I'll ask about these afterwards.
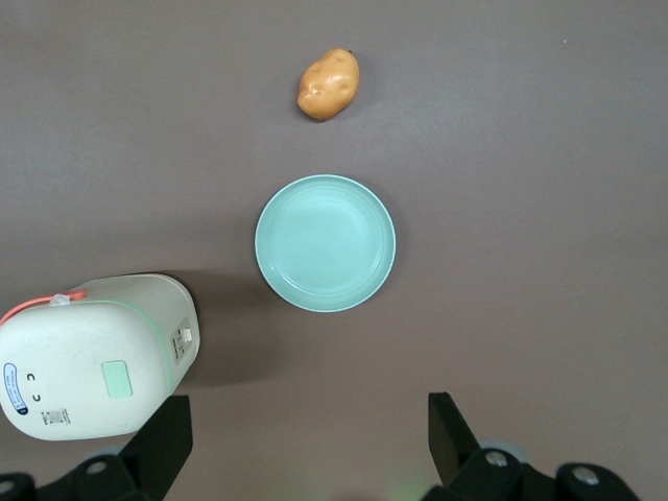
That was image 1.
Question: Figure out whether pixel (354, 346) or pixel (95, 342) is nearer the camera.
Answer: pixel (95, 342)

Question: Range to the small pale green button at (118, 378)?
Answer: 0.440 m

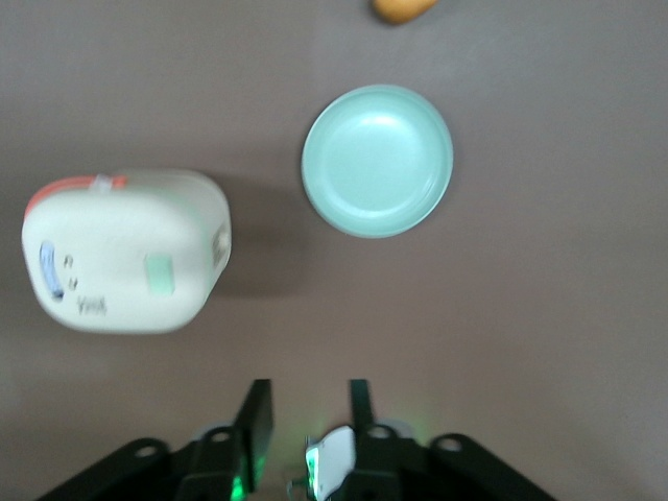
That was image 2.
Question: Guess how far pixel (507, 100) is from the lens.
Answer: 0.532 m

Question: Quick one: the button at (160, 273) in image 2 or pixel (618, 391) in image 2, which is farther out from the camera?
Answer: pixel (618, 391) in image 2

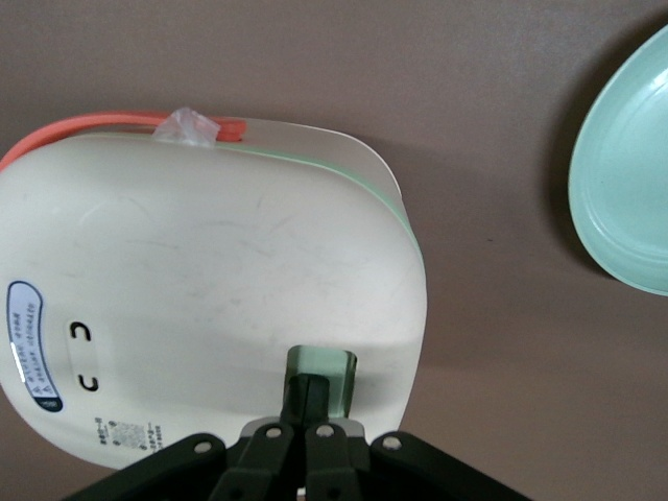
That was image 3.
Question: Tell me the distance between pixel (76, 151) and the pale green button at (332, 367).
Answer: 0.119 m

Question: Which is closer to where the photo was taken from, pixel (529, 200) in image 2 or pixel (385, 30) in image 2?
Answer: pixel (385, 30) in image 2

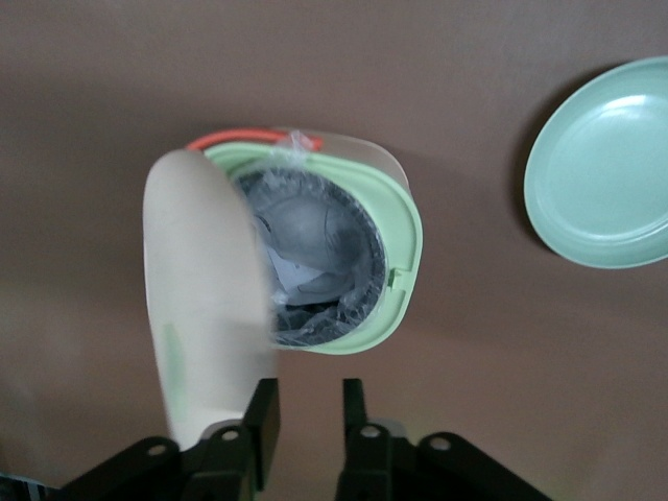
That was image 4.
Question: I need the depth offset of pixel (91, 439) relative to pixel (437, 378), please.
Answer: 0.130 m

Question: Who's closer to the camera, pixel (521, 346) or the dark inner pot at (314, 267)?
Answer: the dark inner pot at (314, 267)

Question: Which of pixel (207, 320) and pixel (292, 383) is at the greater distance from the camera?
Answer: pixel (292, 383)

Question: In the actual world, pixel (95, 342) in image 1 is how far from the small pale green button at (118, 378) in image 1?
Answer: 0.048 m

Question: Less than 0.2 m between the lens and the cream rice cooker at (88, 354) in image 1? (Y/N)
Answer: N

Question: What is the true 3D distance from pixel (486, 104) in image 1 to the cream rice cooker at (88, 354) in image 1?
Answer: 0.588 m

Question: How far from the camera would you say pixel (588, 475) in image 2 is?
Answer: 0.772 m

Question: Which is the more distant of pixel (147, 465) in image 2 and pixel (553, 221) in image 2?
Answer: pixel (553, 221) in image 2

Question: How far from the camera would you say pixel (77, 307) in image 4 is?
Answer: 0.547 m

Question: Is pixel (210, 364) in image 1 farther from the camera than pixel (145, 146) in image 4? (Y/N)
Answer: Y

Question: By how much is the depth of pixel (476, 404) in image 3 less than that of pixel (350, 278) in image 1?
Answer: 0.223 m

